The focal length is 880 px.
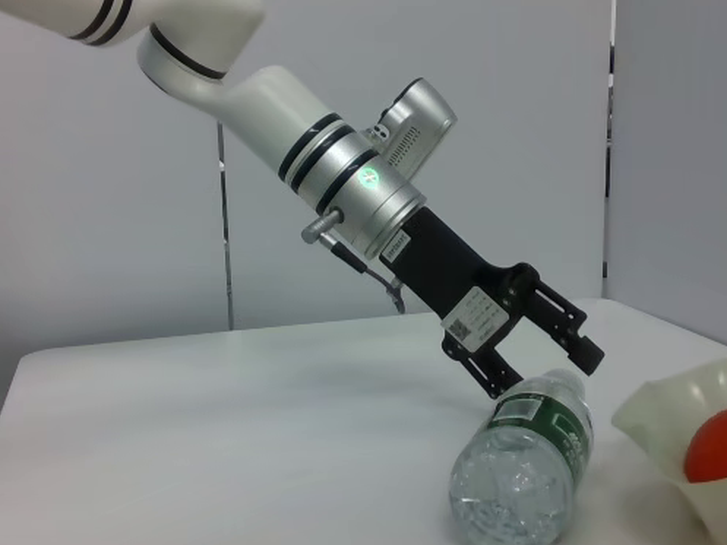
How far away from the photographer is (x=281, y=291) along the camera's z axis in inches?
35.45

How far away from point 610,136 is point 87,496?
2.135 feet

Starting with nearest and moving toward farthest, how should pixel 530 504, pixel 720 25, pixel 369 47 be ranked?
pixel 530 504
pixel 720 25
pixel 369 47

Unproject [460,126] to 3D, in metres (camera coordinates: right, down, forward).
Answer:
(0.099, -0.150, 0.902)

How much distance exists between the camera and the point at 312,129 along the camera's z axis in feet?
1.811

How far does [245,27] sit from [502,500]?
0.324 metres

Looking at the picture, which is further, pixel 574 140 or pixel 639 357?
pixel 574 140

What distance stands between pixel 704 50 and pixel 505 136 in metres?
0.212

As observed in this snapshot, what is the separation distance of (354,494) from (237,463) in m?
0.087

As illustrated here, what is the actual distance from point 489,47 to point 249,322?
36.9cm

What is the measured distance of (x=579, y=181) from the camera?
0.940m

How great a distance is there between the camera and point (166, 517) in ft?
1.599

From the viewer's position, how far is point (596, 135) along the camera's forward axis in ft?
3.060

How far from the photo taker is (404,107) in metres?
0.561

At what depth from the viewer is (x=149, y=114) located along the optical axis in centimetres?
83.7

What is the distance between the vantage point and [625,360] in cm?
74.6

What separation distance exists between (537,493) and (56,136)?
0.583 metres

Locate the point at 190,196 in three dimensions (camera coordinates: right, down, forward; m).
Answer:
(-0.167, -0.074, 0.861)

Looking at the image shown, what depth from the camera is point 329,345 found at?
80.9 cm

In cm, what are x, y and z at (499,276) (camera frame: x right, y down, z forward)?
(8.1, 0.3, 52.4)

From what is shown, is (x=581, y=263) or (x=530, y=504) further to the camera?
(x=581, y=263)

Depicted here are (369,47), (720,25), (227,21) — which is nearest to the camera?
(227,21)

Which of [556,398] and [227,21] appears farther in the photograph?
[227,21]
